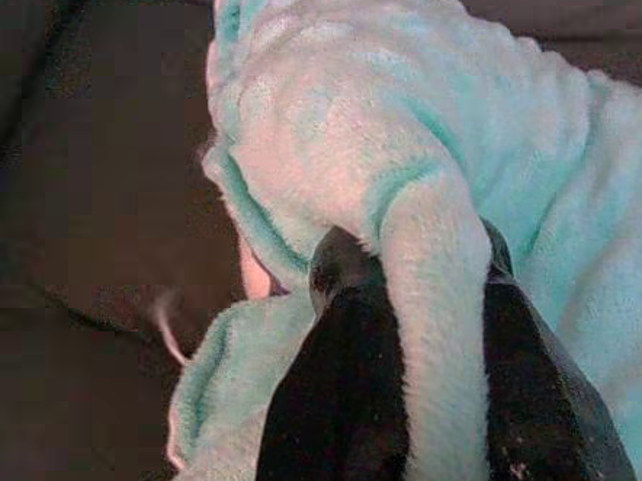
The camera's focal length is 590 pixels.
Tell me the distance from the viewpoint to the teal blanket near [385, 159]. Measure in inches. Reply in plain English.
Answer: The teal blanket near [385, 159] sits about 3.2 inches away.
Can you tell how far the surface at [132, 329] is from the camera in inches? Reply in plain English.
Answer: Around 11.3 inches.
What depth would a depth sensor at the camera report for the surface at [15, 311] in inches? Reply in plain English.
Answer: It's roughly 11.5 inches from the lens.
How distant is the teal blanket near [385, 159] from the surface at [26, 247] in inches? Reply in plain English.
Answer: It's about 10.7 inches.
